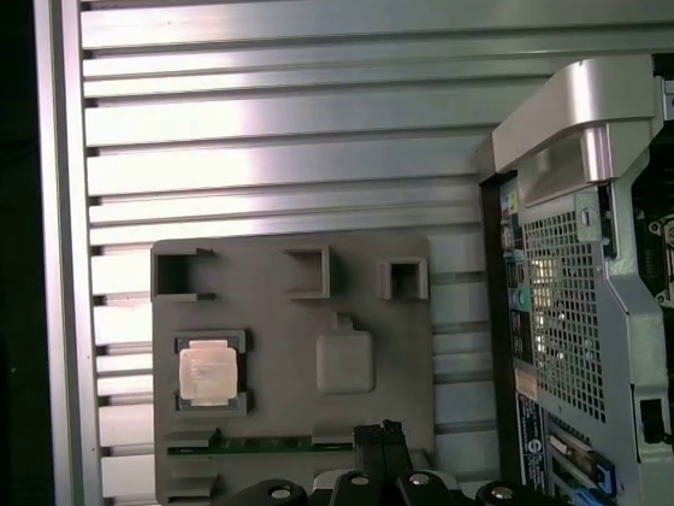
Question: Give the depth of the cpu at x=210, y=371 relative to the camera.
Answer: around 0.358 meters

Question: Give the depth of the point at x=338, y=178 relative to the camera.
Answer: around 0.386 meters

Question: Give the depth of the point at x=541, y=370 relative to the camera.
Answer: around 0.311 meters

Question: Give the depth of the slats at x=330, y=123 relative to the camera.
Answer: around 0.387 meters

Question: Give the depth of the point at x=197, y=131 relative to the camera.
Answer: around 0.388 meters

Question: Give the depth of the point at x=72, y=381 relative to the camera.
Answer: around 0.381 meters

